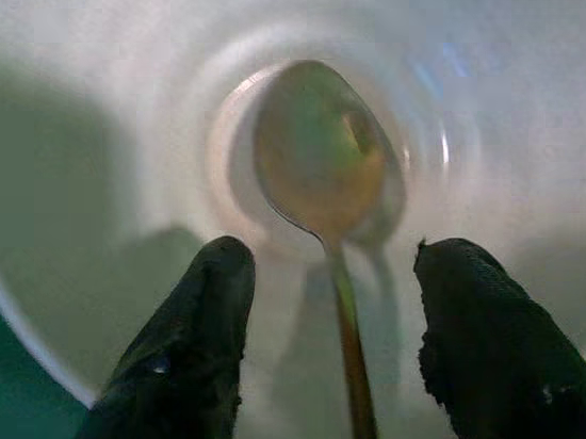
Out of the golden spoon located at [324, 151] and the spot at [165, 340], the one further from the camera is the golden spoon located at [324, 151].
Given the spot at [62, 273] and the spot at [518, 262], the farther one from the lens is the spot at [518, 262].
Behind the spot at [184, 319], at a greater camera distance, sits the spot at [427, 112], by 0.07 metres.
